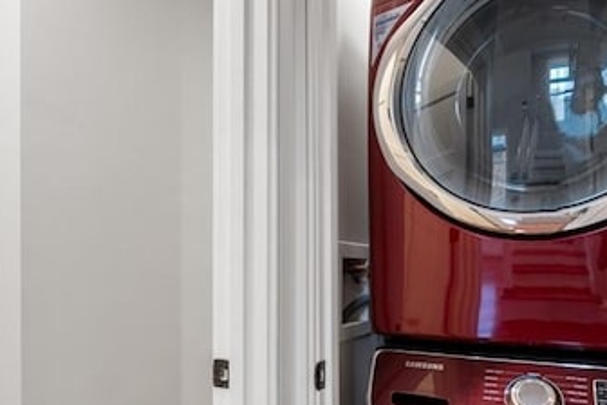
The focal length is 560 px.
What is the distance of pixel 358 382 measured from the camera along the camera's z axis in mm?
1424

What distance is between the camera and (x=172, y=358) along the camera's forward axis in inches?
81.1

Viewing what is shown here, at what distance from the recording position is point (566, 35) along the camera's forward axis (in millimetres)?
1137

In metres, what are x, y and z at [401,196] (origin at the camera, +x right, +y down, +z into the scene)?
(0.19, -0.01, 1.17)

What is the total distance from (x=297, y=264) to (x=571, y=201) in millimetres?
504

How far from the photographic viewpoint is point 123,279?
73.7 inches

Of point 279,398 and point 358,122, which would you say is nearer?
point 279,398

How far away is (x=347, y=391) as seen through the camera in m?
1.35

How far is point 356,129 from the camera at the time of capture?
1.49 m

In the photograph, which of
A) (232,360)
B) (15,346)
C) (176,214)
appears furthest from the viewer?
(176,214)

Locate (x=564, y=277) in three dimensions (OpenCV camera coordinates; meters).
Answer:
(0.46, 0.14, 1.03)

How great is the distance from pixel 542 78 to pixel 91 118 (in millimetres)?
1311

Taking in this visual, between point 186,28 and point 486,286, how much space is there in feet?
5.55

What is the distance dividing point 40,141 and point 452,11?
1.15 meters

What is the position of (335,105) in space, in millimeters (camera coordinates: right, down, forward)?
(61, -195, 1208)

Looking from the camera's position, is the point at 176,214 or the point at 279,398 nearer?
the point at 279,398

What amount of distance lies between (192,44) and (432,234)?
60.9 inches

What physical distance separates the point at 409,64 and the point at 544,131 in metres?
0.29

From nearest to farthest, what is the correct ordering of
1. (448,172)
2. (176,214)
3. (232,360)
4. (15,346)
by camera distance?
(232,360) < (448,172) < (15,346) < (176,214)

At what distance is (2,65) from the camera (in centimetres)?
159

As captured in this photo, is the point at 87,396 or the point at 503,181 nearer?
the point at 503,181

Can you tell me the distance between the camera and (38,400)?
4.93 ft

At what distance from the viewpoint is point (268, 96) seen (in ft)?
3.40
